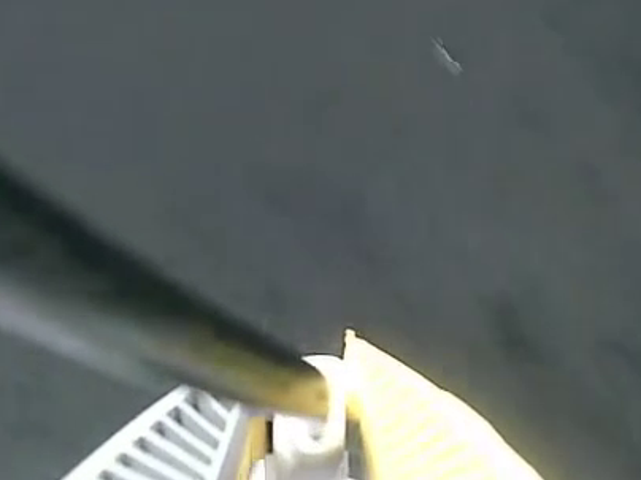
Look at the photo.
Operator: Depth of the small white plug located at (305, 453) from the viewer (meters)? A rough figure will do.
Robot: approx. 0.11 m
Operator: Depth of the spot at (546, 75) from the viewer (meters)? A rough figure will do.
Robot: approx. 0.28 m
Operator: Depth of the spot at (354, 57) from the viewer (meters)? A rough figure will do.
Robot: approx. 0.29 m
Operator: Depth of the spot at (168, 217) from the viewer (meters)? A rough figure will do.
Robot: approx. 0.25 m
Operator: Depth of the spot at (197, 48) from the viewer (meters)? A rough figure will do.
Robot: approx. 0.29 m
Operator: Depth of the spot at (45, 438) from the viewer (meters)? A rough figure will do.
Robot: approx. 0.21 m
